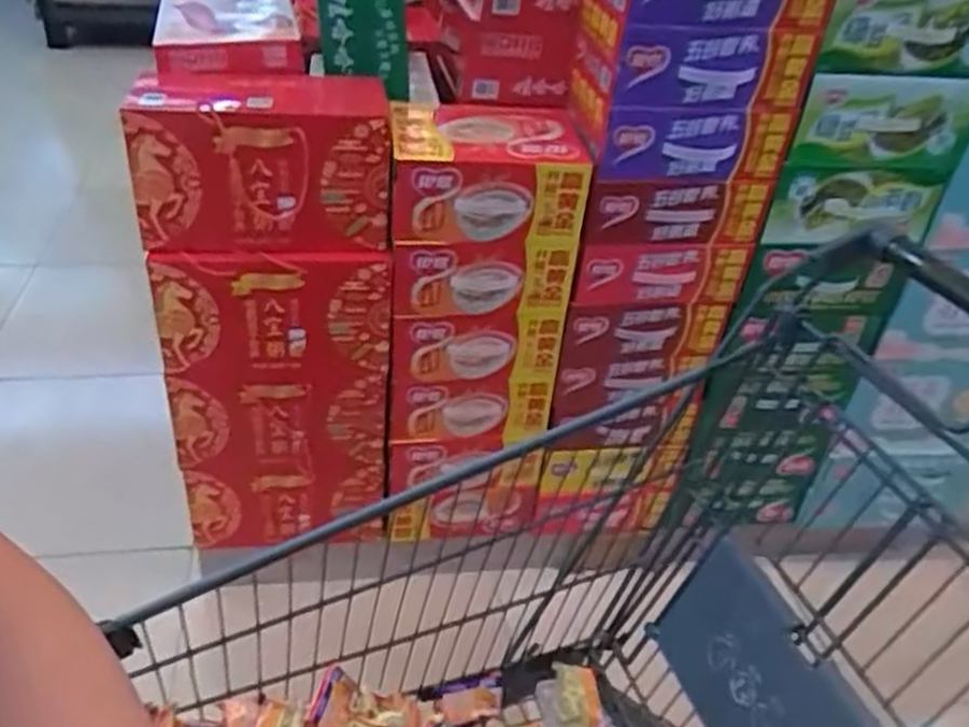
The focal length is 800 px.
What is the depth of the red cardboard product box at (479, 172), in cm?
119.8
